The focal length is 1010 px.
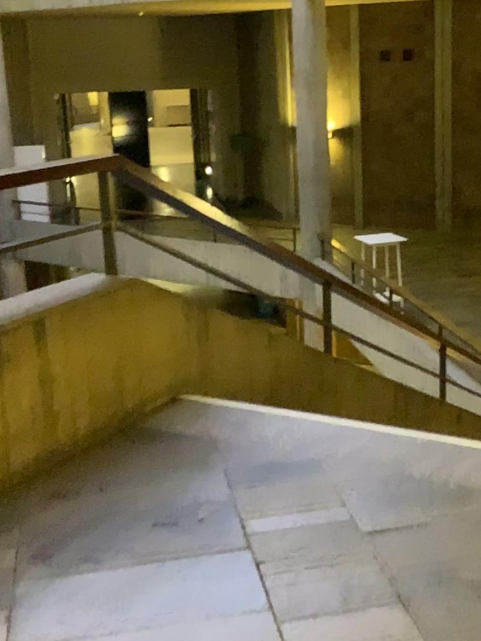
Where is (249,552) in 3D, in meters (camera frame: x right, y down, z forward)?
(0.03, 0.61, 2.73)

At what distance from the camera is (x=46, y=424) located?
3354 millimetres

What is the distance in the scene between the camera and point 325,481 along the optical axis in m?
3.14

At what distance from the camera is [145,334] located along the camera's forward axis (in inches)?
148

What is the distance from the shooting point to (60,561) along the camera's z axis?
8.96 ft

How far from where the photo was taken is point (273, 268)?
15.5 feet

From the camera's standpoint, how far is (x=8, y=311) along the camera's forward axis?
3222mm

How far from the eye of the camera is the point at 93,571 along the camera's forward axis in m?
2.67

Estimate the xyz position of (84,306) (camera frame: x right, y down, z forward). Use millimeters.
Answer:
(-531, -50, 3502)

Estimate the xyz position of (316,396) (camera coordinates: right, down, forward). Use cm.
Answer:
(30, 30, 404)

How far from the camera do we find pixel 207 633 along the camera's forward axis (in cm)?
237

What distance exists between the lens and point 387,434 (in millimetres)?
3479
